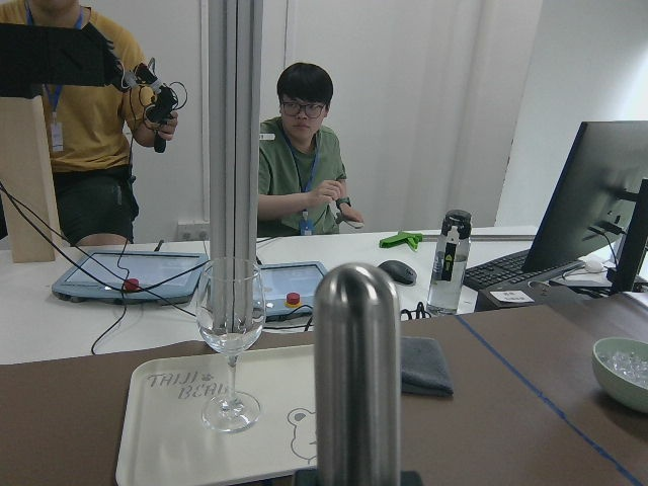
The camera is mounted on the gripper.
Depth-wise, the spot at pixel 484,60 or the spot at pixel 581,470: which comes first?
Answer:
spot at pixel 581,470
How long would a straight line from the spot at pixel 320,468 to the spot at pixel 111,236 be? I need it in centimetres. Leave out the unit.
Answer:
140
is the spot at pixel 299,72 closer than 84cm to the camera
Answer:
no
